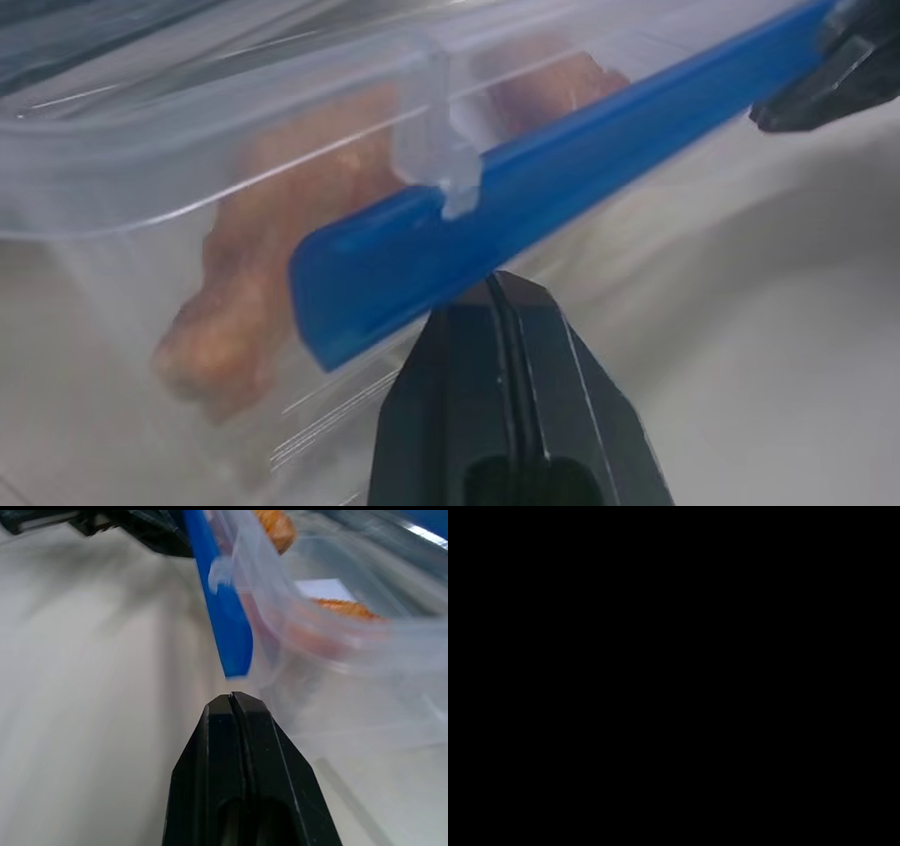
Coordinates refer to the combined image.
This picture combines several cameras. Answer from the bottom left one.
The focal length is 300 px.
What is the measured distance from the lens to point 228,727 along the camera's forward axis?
0.231ft

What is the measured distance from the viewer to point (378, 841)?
11.4 cm

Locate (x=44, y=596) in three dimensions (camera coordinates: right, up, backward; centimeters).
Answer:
(-12.4, 5.6, -19.9)

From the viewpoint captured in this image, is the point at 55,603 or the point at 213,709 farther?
the point at 55,603

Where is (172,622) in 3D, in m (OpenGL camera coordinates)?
(-0.034, 0.037, -0.194)

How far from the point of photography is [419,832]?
118 mm

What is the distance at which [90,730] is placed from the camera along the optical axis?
0.458 ft

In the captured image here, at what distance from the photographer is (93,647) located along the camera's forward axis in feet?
0.57

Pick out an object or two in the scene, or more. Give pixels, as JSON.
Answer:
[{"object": "clip", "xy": [220, 597]}]

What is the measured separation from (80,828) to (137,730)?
0.05 metres

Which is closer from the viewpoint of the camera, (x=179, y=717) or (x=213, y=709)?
(x=213, y=709)

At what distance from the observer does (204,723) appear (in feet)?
0.24

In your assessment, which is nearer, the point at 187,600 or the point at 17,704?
the point at 17,704

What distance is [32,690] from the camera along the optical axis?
0.15 metres

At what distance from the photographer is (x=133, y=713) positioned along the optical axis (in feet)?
0.49

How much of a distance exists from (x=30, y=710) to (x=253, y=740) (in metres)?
0.13

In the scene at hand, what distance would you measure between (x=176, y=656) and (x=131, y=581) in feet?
0.26

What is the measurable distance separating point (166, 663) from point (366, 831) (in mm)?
126
